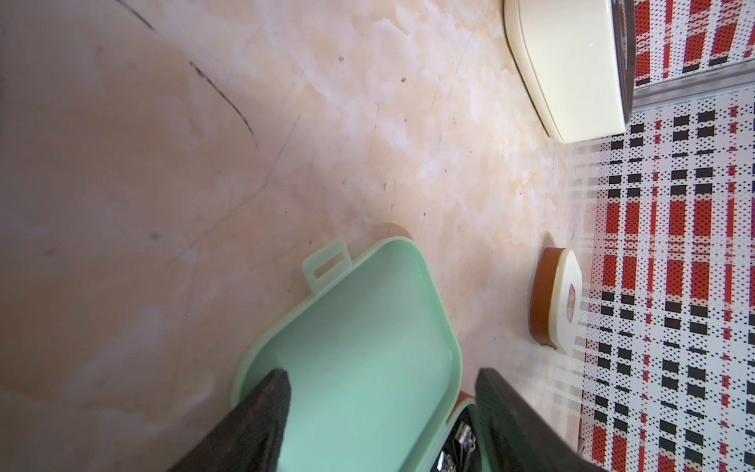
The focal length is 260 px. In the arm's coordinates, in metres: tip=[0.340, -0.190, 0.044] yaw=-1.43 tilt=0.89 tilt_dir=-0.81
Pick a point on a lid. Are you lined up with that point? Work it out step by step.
Lid: pixel (365, 346)
Going straight down, the gripper lands at: (335, 358)
Offset right in the image ≈ 0.018 m
Offset up in the image ≈ -0.001 m
Image right, in the arm's axes = (cos(yaw), sin(yaw)) = (cos(-1.43), sin(-1.43)) = (0.140, -0.990)
Image up, in the arm's axes = (-sin(yaw), cos(yaw)) = (0.990, 0.140)
Move = offset right · image right + offset up · image up = 0.018 · (0.140, -0.990) + (-0.001) · (0.990, 0.140) = (0.002, -0.018) m
Goal = tip + move = (0.340, -0.190) + (0.002, -0.018) = (0.342, -0.208) m
Distance to move = √(0.002² + (-0.018)²) = 0.018 m
Lined up (within 0.02 m)? 0.018 < 0.02, so yes
